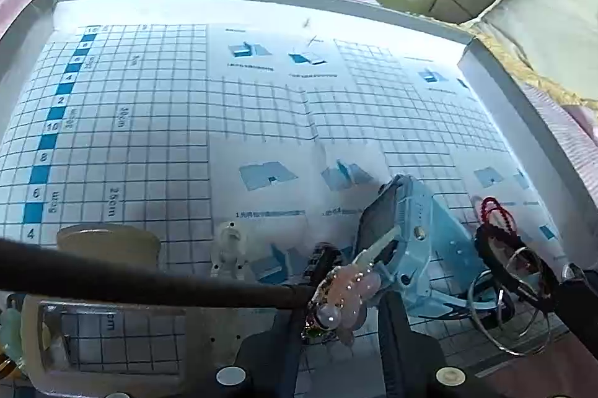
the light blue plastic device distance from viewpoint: 5 inches
